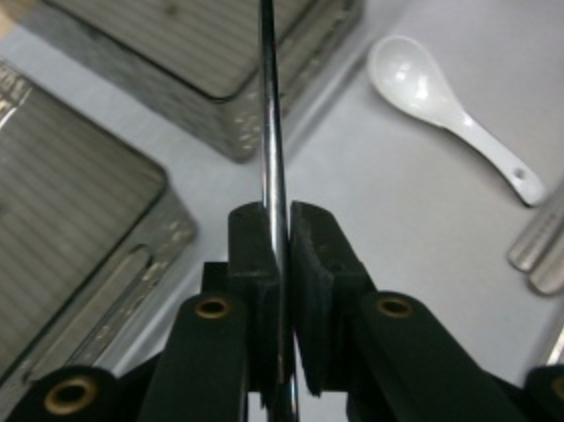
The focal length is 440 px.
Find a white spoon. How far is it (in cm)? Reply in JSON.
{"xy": [451, 119], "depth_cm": 27.2}
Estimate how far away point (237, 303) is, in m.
0.072
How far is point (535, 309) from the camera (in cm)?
23.6
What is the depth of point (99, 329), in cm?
23.0
